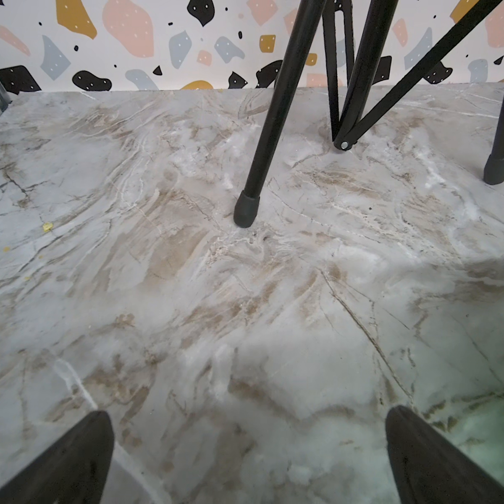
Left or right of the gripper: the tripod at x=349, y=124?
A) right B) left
A
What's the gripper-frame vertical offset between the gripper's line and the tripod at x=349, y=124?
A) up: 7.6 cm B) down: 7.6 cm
A
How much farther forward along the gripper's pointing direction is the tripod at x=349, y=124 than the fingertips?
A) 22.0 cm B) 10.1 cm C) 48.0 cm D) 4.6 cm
A
